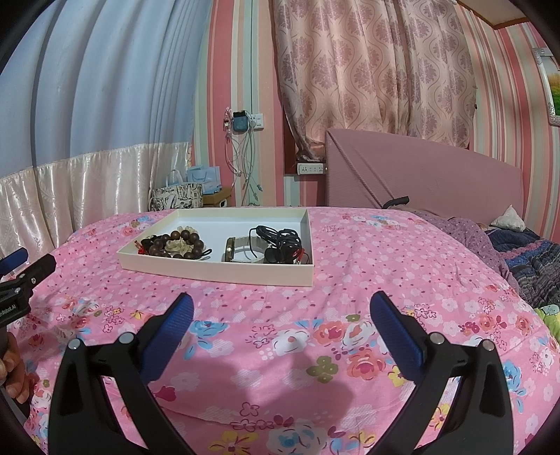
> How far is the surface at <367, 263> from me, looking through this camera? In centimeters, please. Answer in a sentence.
The depth of the surface at <367, 263> is 31.1 cm.
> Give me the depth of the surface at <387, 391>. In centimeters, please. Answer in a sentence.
The distance from the camera to the surface at <387, 391> is 12.2 cm.
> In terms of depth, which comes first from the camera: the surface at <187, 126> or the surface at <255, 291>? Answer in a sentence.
Of the surface at <187, 126> and the surface at <255, 291>, the one in front from the camera's view is the surface at <255, 291>.
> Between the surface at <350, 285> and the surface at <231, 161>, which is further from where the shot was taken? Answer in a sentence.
Out of the surface at <231, 161> and the surface at <350, 285>, the one further from the camera is the surface at <231, 161>.
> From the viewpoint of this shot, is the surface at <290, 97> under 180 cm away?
Yes
